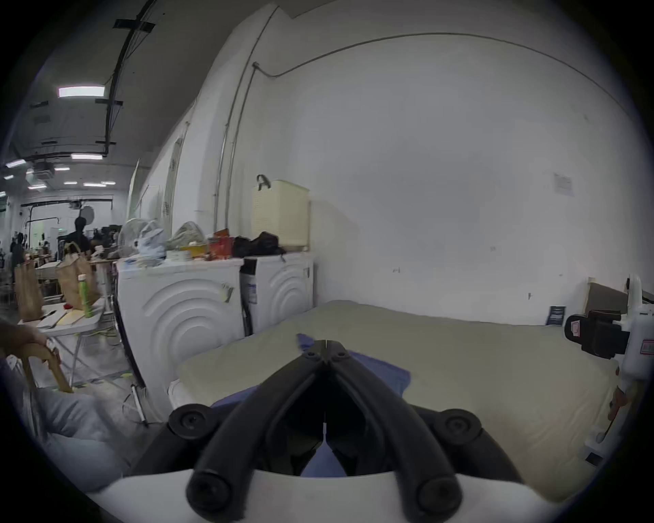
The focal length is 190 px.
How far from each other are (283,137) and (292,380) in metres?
2.108

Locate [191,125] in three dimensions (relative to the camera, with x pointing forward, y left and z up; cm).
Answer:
(155.1, 163.0, 164.5)

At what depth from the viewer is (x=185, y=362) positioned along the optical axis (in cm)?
49.5

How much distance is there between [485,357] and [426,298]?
62.4cm

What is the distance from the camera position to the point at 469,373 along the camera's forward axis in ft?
1.594

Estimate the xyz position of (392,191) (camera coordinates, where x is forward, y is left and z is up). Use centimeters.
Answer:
(122.4, -44.7, 48.5)

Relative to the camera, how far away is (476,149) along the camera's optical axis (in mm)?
893

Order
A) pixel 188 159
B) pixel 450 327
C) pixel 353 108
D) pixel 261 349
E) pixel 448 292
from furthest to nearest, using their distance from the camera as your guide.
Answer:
pixel 188 159, pixel 353 108, pixel 448 292, pixel 450 327, pixel 261 349

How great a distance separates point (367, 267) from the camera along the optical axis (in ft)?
4.451

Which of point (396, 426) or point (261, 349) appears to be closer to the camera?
point (396, 426)

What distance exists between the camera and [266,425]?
4.4 cm

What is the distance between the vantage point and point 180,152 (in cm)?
175.1

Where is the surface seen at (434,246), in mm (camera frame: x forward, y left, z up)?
(1116, -688, 105)

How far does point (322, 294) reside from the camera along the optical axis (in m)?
1.557

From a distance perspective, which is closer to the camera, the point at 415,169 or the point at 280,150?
the point at 415,169

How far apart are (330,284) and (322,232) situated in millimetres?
419

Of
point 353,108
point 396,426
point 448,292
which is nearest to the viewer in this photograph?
point 396,426

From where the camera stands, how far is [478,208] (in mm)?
947

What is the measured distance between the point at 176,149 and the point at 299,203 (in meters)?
2.168

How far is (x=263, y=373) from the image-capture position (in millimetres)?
528

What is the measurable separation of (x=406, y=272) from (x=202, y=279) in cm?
116.6

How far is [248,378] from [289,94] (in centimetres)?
252.3

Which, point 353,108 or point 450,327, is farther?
point 353,108
